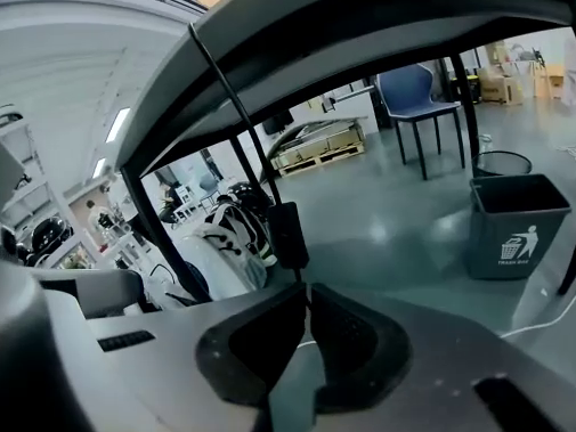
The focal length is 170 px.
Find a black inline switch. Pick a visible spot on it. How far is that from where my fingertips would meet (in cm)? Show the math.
Where the fingertips would meet: pixel (295, 281), depth ≈ 10.7 cm
Black inline switch: pixel (284, 226), depth ≈ 14.1 cm
Ahead = object depth − fingertip depth = 14.1 − 10.7 = 3.4 cm
Right of the fingertips ≈ -1.1 cm
Down from the fingertips ≈ -3.1 cm
Total distance = √(ahead² + right² + down²) = √(3.4² + (-1.1)² + (-3.1)²) = 4.7 cm
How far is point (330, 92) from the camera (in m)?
2.52
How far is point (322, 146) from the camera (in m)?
2.11
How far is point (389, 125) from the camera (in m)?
2.60
